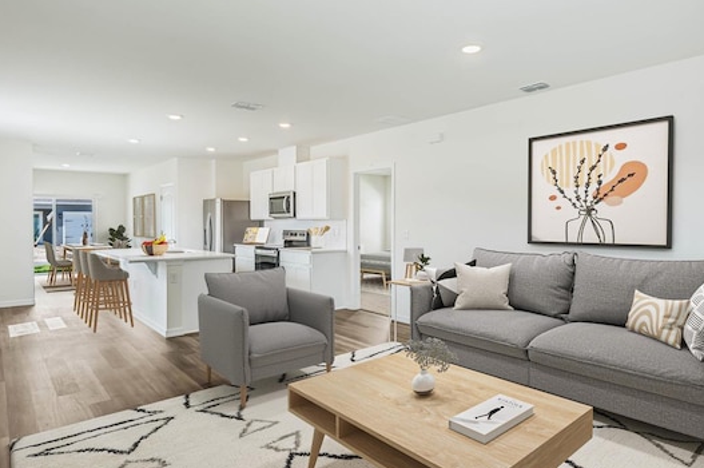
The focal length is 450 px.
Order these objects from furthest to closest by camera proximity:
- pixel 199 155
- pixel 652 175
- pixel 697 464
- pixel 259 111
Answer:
pixel 199 155 > pixel 259 111 > pixel 652 175 > pixel 697 464

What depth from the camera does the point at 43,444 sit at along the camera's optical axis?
2.70 m

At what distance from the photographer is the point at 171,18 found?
269cm

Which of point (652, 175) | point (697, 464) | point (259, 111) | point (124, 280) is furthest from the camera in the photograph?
point (124, 280)

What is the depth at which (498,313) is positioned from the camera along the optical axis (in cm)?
355

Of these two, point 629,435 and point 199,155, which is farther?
point 199,155

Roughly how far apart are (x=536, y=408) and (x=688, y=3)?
233cm

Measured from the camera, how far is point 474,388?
2234mm

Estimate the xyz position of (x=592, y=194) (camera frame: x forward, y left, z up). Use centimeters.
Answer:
(372, -205, 34)

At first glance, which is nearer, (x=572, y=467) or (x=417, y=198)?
(x=572, y=467)

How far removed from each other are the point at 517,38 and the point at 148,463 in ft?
10.8

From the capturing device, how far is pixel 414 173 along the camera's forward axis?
5415 mm

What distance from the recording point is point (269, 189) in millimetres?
7579

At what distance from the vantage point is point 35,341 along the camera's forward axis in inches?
197

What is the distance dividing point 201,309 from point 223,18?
208cm

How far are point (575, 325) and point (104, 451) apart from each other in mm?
3039

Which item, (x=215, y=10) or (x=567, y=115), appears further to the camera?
(x=567, y=115)

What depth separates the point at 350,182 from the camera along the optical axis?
254 inches

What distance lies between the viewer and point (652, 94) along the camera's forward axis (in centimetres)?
334

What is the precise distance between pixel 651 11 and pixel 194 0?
2561 mm

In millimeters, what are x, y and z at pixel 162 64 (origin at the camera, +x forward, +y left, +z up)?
(3498, 1432, 1284)

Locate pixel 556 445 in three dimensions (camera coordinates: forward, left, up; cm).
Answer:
(176, -81, -84)

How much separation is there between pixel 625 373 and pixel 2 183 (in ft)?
26.4
